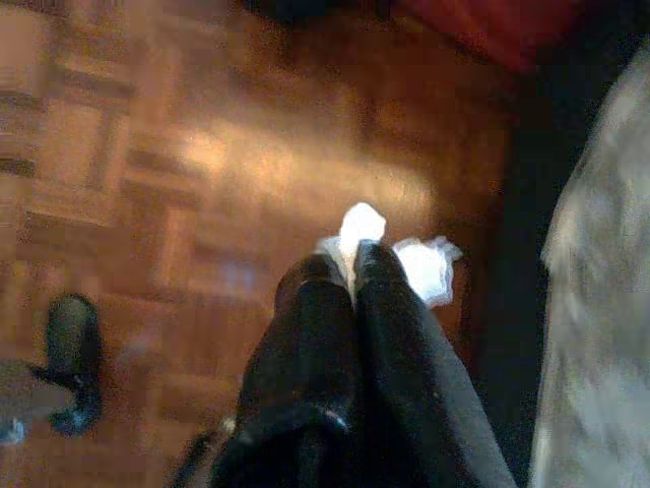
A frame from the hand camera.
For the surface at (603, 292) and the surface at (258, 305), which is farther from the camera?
The surface at (258, 305)
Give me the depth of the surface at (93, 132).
62.2 centimeters
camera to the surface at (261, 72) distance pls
65.1 centimeters
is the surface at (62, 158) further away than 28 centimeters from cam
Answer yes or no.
Yes
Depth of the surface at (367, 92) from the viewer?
68.8 centimeters
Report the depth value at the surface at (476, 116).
76.9 centimeters
